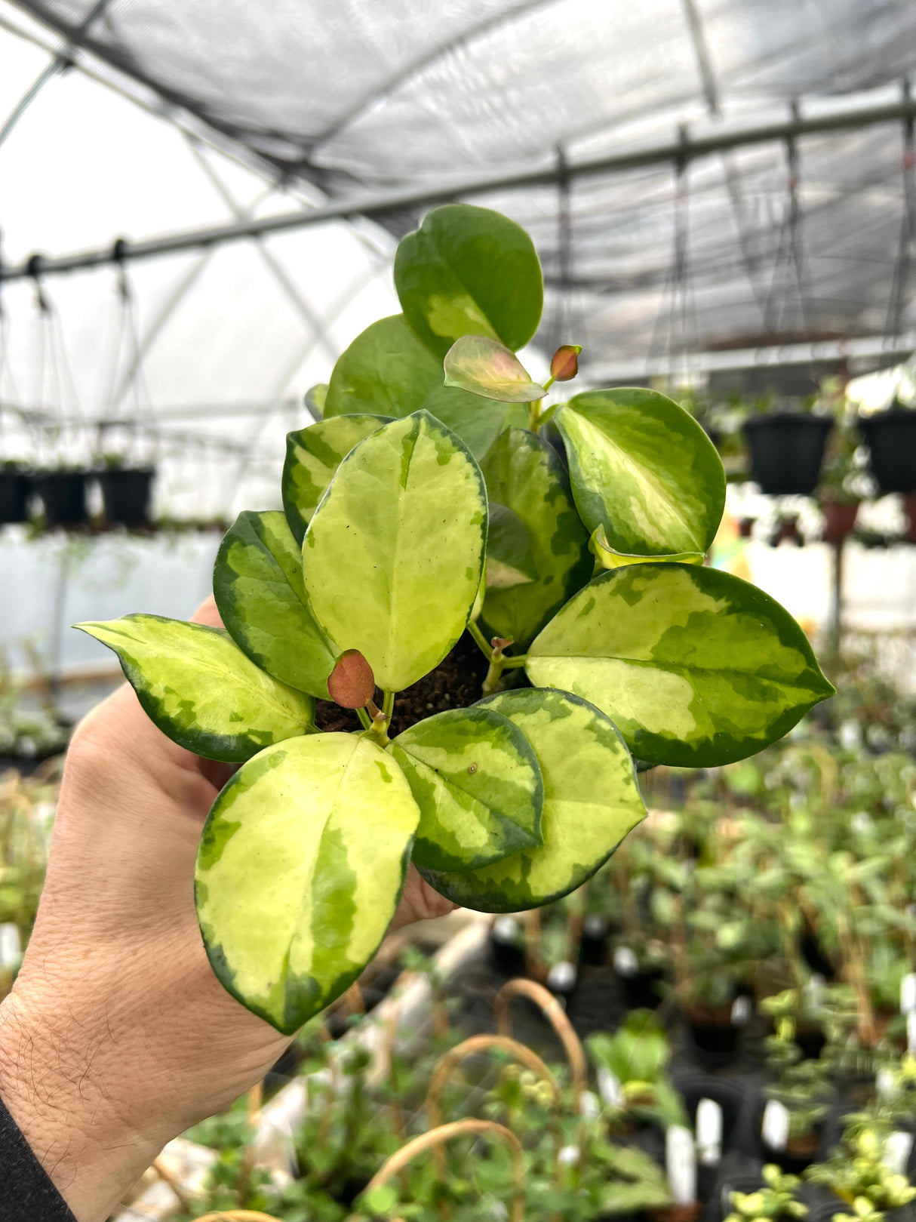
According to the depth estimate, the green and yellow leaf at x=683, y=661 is 29.9 cm from the camera.
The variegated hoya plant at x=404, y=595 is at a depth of 29.4 cm.
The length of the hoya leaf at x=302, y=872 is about 6.6 cm.
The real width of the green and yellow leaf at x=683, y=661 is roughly 5.1 cm.
